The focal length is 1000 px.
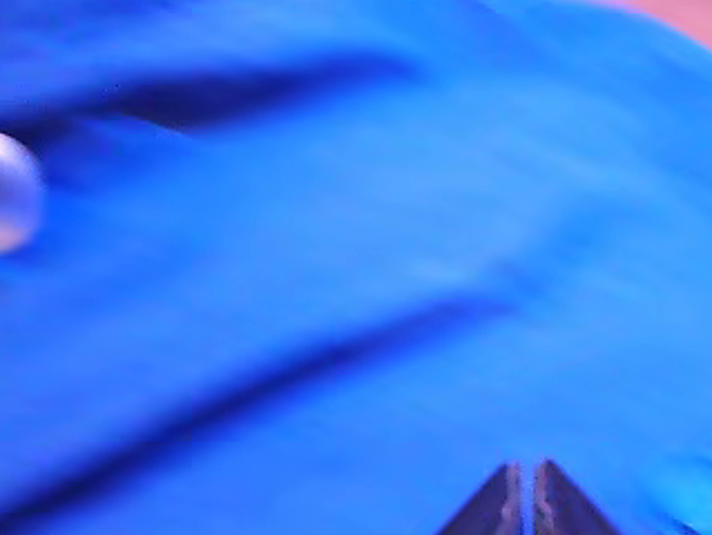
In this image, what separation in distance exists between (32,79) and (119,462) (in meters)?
0.19

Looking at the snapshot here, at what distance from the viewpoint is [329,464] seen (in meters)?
0.34

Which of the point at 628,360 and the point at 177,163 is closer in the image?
the point at 628,360

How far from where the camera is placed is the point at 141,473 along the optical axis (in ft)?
1.07

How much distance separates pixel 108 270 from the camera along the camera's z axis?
0.40 m

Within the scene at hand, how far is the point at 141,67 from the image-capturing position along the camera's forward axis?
17.93 inches

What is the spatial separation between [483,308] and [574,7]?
255 mm

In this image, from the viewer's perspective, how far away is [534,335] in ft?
1.30

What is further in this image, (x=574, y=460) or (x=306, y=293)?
(x=306, y=293)

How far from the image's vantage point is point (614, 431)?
357 mm

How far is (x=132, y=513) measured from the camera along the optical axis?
0.32 m

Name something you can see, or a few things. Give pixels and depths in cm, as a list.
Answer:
- blurred blue blob (708, 511): 28.2 cm

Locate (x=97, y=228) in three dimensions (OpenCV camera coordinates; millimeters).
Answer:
(-104, -16, 426)

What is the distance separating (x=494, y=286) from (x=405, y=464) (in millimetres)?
101

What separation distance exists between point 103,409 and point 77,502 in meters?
0.03

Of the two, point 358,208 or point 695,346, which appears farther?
point 358,208

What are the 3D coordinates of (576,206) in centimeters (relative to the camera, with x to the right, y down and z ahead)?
(10.3, -2.9, 46.4)

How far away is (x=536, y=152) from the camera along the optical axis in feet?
1.65
